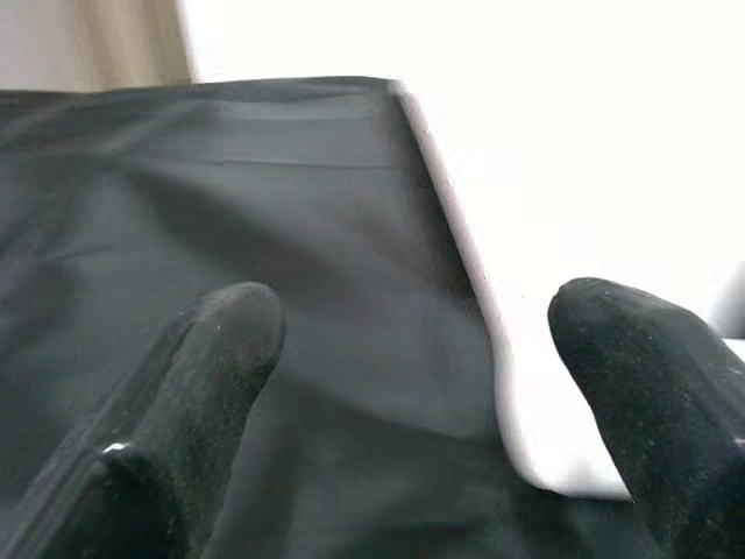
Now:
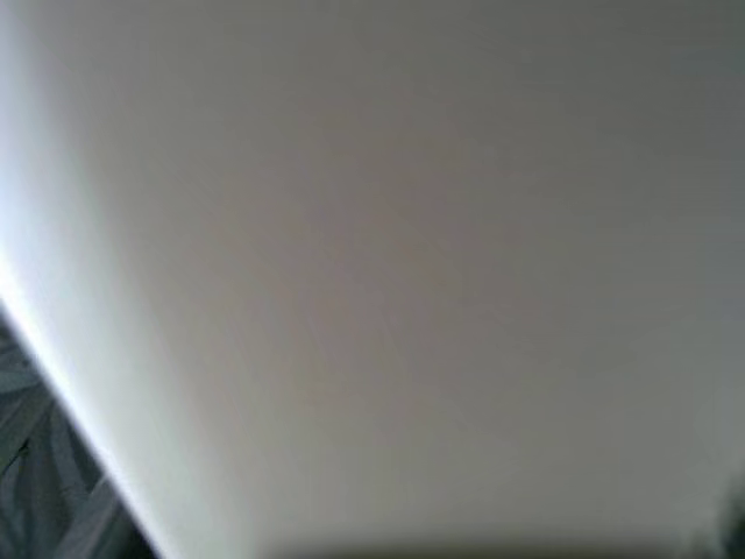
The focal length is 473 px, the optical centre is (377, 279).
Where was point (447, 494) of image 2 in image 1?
out of view
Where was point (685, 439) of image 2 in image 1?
out of view
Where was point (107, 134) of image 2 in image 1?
out of view
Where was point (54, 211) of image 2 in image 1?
out of view
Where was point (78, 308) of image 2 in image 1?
out of view
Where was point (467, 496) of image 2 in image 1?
out of view
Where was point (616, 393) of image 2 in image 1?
out of view
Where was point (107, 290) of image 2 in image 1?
out of view
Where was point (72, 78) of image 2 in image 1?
out of view
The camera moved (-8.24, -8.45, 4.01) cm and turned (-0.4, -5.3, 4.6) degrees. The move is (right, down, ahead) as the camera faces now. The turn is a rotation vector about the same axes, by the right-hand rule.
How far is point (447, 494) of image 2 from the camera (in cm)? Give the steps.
Same point in image 1: out of view, so can't triangulate
Depth ≈ 4.8 cm
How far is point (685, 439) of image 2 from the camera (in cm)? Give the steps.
Same point in image 1: out of view, so can't triangulate
Depth ≈ 4.2 cm
